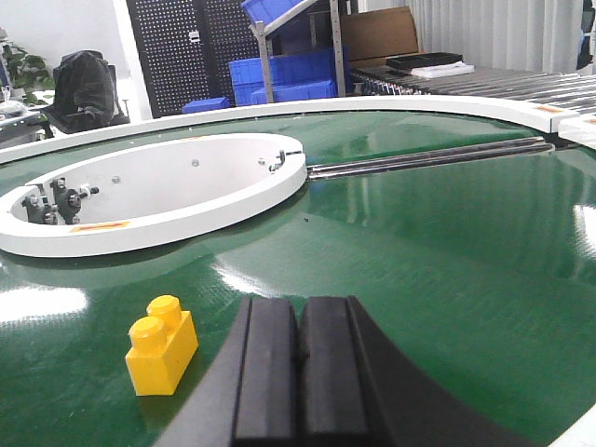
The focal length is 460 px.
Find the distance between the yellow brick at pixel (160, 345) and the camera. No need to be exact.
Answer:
355 millimetres from the camera.
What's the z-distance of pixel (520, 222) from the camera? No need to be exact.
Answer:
It's about 575 millimetres away.
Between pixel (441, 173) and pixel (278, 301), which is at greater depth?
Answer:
Pixel (441, 173) is the farther one.
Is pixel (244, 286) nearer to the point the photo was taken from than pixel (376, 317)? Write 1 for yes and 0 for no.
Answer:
0
